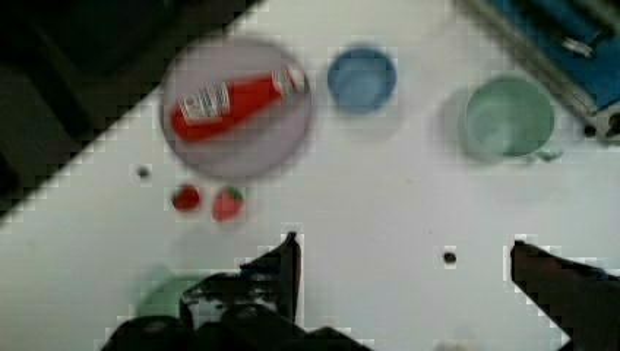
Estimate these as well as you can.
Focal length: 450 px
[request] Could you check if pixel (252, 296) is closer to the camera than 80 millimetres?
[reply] nope
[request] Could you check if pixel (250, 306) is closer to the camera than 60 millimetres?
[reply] nope
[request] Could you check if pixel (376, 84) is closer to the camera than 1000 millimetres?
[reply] yep
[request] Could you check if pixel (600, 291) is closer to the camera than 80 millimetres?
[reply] nope
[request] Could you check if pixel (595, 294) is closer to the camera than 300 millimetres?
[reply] yep
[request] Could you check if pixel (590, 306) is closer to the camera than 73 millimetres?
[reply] nope
